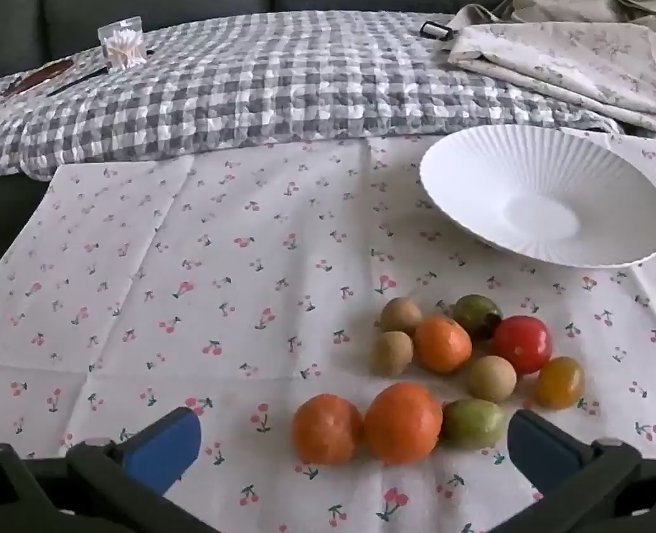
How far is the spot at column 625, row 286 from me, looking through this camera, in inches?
12.3 inches
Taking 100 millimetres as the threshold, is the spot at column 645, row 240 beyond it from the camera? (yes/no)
yes
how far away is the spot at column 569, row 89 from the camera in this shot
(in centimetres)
49.3 centimetres
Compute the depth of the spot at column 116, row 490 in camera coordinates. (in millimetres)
72 millimetres
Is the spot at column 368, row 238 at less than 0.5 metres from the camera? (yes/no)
yes
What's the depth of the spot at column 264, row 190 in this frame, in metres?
0.444 metres
